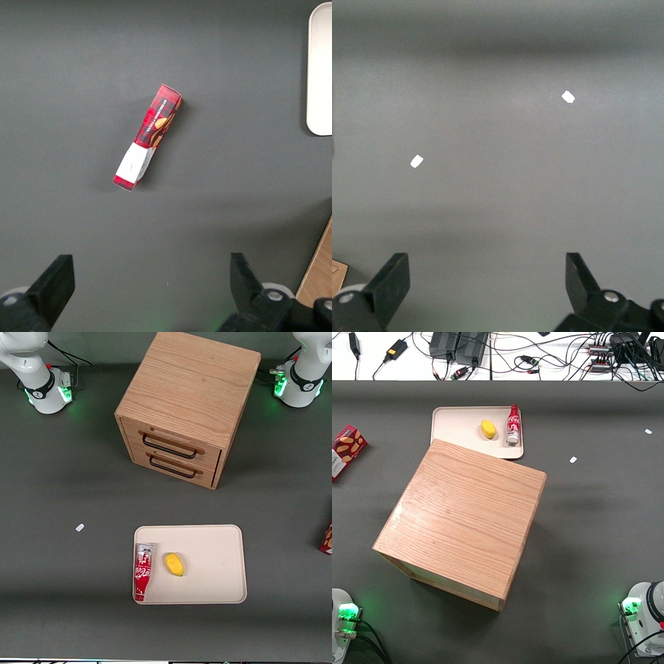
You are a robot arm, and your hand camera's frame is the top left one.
[INFO] the box at (148,137) forward distance from tips along the gripper's pointing direction: 37.9 centimeters
[INFO] the box at (148,137) alignment move from the tool axis: Left by 2.7 centimeters and up by 5.4 centimeters
